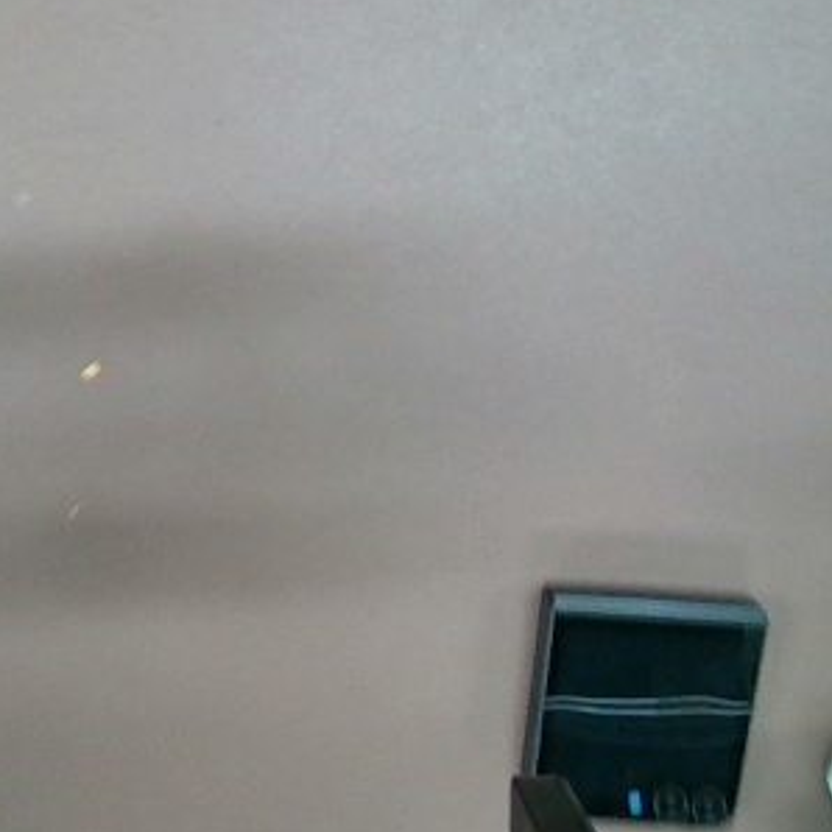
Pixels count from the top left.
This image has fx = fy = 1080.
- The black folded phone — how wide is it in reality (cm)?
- 7.5 cm
